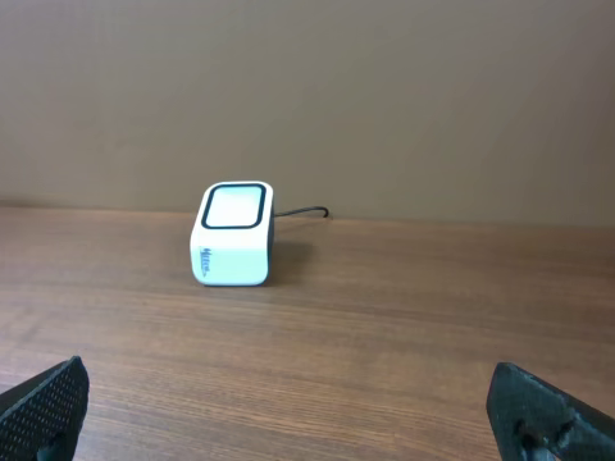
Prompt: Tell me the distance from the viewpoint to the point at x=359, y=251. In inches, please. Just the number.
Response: 21.6

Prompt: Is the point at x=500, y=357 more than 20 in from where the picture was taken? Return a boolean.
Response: false

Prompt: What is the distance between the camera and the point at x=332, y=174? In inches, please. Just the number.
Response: 24.6

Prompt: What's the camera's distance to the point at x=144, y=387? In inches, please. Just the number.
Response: 13.6

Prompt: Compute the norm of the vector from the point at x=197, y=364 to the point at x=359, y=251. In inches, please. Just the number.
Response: 10.3

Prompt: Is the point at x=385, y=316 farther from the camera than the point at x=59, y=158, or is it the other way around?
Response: point at x=59, y=158

